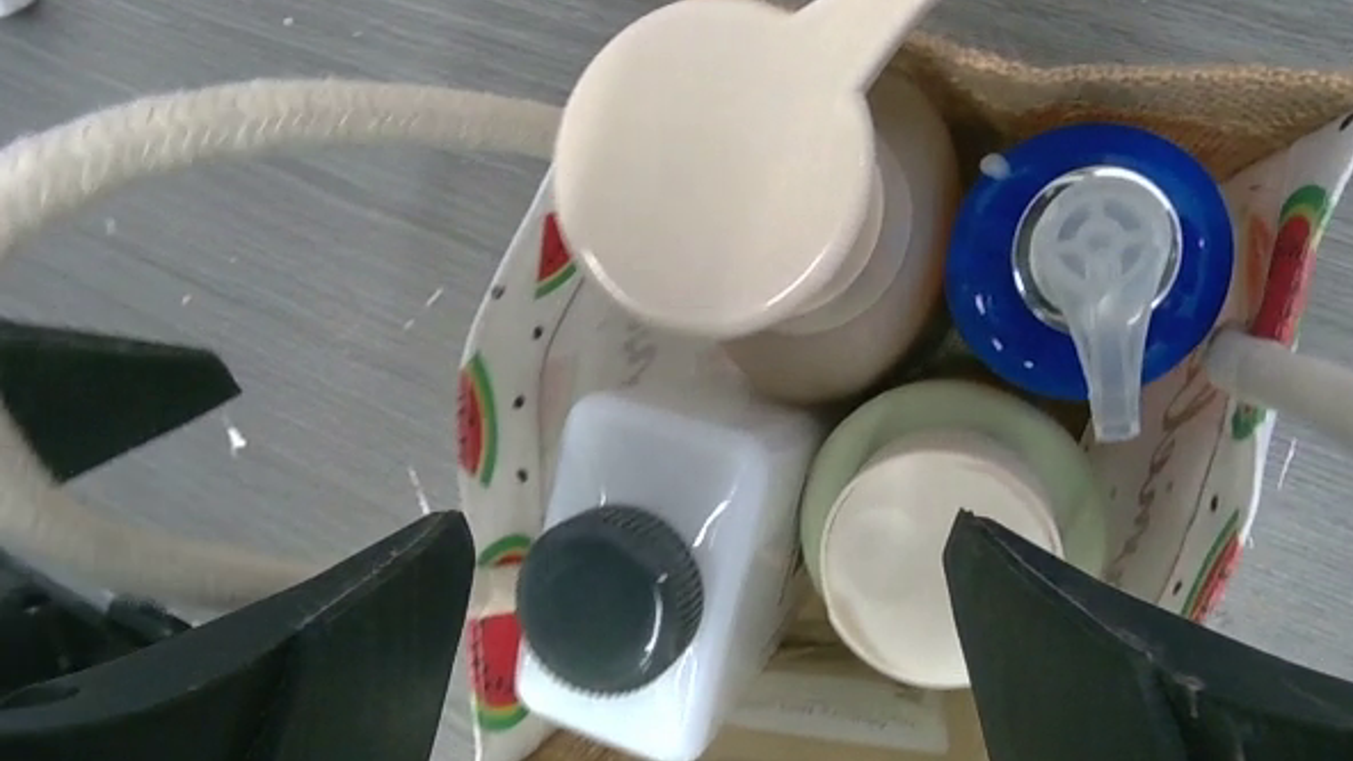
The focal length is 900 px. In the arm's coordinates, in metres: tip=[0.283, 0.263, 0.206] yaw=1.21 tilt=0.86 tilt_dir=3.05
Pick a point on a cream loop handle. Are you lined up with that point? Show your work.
Cream loop handle: at (58, 167)
Where the gripper would land if it went straight down: (760, 507)
Offset right in the image ≈ -0.063 m
Offset up in the image ≈ 0.052 m
Image right, in the arm's axes = (cos(yaw), sin(yaw)) = (cos(1.21), sin(1.21)) = (0.353, 0.936)
Image up, in the arm's axes = (-sin(yaw), cos(yaw)) = (-0.936, 0.353)
Move = offset right × image right + offset up × image up = -0.063 × (0.353, 0.936) + 0.052 × (-0.936, 0.353) = (-0.071, -0.041) m
Goal = tip + move = (0.283, 0.263) + (-0.071, -0.041) = (0.212, 0.222) m
Distance to move = √((-0.071)² + (-0.041)²) = 0.082 m
Lined up (within 0.02 m)? 0.082 ≥ 0.02, so no
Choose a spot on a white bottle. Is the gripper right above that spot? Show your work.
White bottle: at (652, 579)
Where the gripper would land if it went straight down: (760, 507)
Offset right in the image ≈ -0.016 m
Offset up in the image ≈ -0.011 m
Image right, in the arm's axes = (cos(yaw), sin(yaw)) = (cos(1.21), sin(1.21)) = (0.353, 0.936)
Image up, in the arm's axes = (-sin(yaw), cos(yaw)) = (-0.936, 0.353)
Move = offset right × image right + offset up × image up = -0.016 × (0.353, 0.936) + (-0.011) × (-0.936, 0.353) = (0.005, -0.019) m
Goal = tip + move = (0.283, 0.263) + (0.005, -0.019) = (0.288, 0.244) m
Distance to move = √(0.005² + (-0.019)²) = 0.01965 m
Lined up (within 0.02 m)? 0.01965 < 0.02, so yes
